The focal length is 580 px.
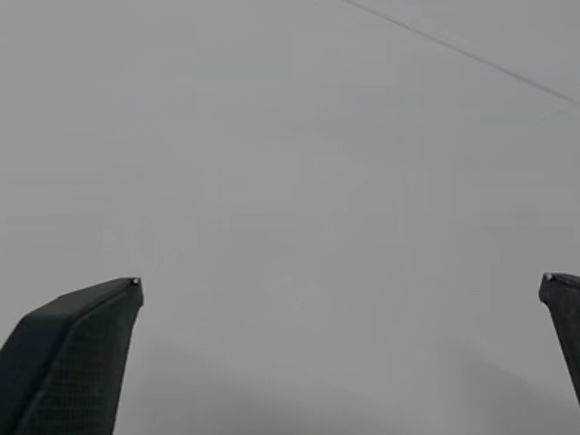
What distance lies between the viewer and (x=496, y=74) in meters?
0.244

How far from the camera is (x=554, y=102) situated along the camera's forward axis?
0.782 ft

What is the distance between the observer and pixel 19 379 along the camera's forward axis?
0.209 feet

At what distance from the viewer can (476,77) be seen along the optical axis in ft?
0.791

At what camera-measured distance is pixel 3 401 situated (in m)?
0.061

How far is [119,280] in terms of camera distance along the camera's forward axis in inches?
3.95

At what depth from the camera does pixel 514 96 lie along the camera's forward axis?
23.7 centimetres

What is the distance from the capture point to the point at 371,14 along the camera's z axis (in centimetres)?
25.9
